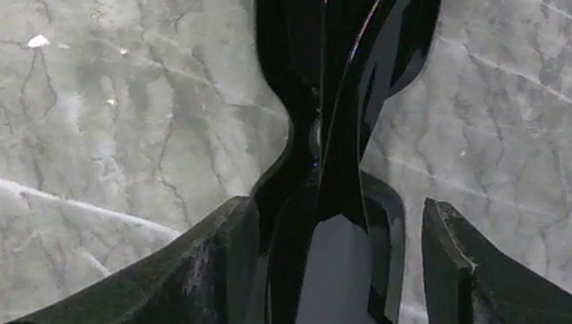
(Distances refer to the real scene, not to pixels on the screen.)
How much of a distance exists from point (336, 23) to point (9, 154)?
86 millimetres

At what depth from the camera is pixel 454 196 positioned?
0.18 m

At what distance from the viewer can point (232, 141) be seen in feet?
0.55

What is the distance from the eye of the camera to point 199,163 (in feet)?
0.56

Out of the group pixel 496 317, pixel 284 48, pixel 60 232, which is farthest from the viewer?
pixel 60 232

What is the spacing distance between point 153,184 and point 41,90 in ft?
0.11

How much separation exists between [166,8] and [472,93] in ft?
0.26

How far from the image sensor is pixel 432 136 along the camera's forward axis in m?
0.17

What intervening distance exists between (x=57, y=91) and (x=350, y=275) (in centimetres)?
8.2

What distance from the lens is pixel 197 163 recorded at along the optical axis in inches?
6.66

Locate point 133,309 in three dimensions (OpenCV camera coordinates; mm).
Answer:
(-19, 19, 86)

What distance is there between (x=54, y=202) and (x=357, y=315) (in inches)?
3.18

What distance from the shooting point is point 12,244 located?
0.17 metres

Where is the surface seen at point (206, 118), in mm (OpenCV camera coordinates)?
(-19, -11, 165)

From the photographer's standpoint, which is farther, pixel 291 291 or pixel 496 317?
pixel 291 291

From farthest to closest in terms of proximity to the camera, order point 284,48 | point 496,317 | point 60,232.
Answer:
point 60,232
point 284,48
point 496,317

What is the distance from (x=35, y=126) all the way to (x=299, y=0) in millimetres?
71

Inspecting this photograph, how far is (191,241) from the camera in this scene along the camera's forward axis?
0.384 ft

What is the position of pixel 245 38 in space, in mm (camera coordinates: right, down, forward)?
(-9, -30, 159)

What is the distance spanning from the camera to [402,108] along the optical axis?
167 millimetres

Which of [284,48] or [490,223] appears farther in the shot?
[490,223]

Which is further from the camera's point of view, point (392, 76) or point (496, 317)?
point (392, 76)

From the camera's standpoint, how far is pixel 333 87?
14.5 centimetres
